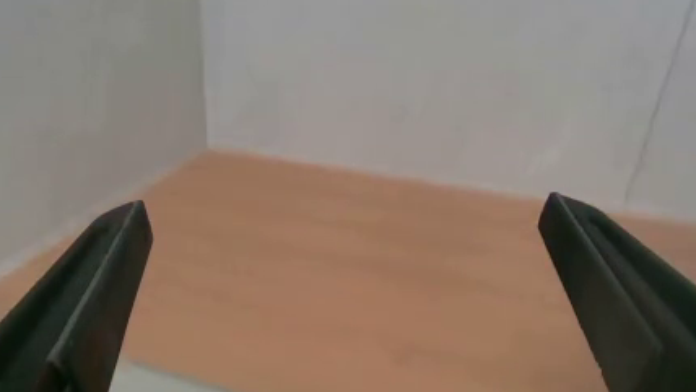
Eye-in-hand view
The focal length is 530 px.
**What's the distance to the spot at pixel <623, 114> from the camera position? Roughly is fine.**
Somewhere near 87 centimetres.

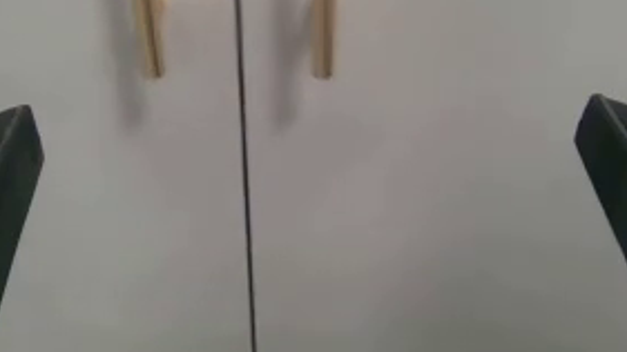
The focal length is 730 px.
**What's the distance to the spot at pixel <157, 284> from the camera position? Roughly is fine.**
Somewhere near 44 centimetres.

